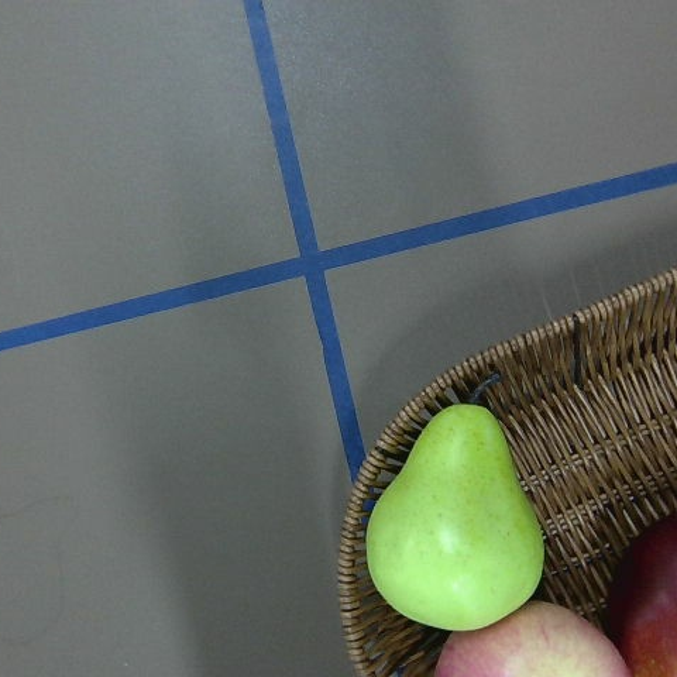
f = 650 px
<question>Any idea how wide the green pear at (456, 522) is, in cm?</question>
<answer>Maybe 7.0 centimetres.</answer>
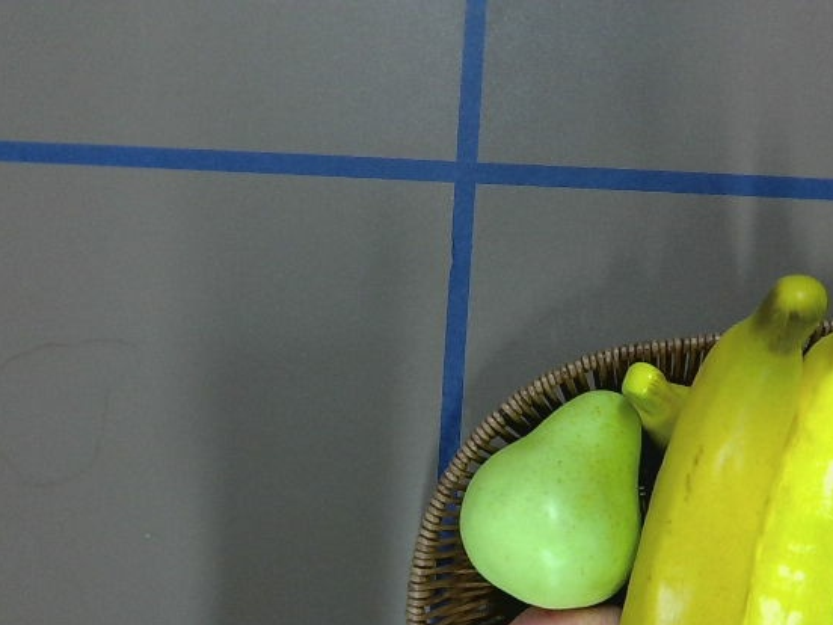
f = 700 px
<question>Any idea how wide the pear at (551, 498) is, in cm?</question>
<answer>Maybe 6.8 centimetres.</answer>
